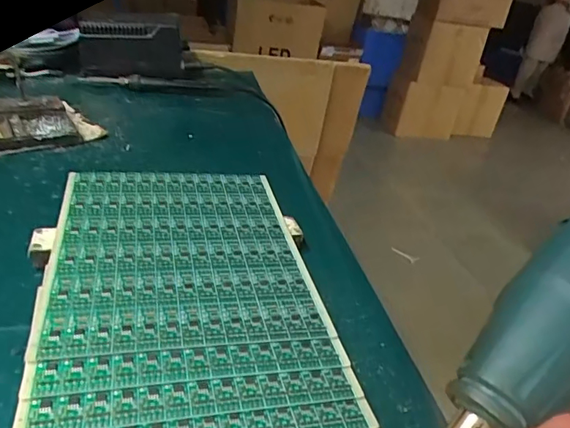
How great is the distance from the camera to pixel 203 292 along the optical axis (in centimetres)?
29.4

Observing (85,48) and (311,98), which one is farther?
(311,98)

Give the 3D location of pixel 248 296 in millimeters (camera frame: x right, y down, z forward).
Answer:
(-23, 51, 298)

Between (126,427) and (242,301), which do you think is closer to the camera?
(126,427)

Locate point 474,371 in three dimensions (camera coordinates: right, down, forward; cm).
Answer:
(6.5, 5.4, 16.6)

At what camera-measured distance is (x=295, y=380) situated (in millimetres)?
251

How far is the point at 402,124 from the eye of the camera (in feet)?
8.720

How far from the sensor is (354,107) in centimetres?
93.3

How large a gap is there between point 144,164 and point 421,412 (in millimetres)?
358

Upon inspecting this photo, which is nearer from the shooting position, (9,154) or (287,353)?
(287,353)

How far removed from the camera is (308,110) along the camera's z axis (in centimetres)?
102.9

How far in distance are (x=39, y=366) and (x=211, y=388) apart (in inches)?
3.37

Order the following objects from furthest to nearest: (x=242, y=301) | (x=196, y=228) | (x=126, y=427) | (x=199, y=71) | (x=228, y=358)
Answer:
(x=199, y=71) > (x=196, y=228) > (x=242, y=301) > (x=228, y=358) > (x=126, y=427)

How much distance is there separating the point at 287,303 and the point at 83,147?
32.9 centimetres

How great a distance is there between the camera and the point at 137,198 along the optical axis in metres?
0.372

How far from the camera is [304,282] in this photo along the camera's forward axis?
0.315 m

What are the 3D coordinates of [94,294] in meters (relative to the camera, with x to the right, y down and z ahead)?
(-0.113, 0.047, 0.278)

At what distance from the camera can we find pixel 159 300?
0.281 metres

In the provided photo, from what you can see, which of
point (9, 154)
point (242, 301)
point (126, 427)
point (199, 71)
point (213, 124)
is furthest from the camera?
point (199, 71)

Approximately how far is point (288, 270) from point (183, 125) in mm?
372

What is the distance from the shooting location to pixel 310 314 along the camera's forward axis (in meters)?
0.292

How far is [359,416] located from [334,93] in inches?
28.03

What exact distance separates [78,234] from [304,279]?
0.158 meters
